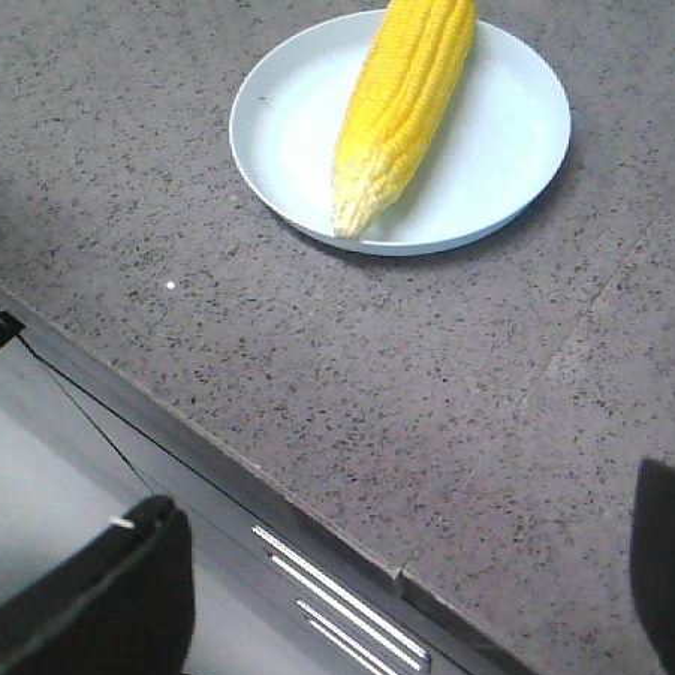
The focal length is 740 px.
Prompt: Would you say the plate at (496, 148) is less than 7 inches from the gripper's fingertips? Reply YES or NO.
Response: NO.

